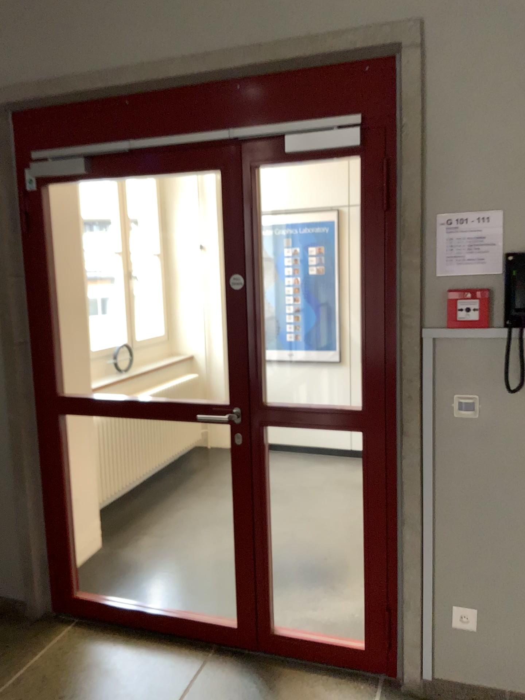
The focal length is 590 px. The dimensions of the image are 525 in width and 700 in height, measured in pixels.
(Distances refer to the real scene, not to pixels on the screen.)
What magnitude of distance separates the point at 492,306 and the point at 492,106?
662mm

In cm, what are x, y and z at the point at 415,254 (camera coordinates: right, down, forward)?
(55, -32, 211)

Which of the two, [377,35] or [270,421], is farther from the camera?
[270,421]

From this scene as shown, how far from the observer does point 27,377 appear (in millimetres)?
2754

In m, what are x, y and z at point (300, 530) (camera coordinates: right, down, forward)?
(0.25, 1.18, 3.70)

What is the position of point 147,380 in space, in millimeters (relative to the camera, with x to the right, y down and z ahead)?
(-954, 317, 4930)

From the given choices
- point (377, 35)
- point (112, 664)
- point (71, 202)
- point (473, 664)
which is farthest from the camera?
point (71, 202)

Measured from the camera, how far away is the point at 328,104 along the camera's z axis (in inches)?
85.4

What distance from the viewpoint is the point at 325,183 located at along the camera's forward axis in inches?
189

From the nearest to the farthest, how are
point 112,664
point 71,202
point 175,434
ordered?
1. point 112,664
2. point 71,202
3. point 175,434

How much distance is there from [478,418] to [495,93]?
1.11 metres

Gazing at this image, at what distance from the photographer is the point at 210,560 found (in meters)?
3.32

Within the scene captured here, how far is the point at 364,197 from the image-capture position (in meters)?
2.16

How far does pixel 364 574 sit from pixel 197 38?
2.20 m

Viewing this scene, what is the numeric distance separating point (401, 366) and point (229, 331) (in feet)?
2.29

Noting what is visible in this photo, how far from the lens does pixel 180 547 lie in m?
3.51

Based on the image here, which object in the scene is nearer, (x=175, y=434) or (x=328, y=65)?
(x=328, y=65)

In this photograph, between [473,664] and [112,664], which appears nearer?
[473,664]

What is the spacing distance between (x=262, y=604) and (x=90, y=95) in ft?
7.46

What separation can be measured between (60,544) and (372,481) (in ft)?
5.16

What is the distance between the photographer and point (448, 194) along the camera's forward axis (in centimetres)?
204

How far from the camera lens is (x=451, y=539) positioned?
219cm

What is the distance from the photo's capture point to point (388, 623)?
2332 millimetres
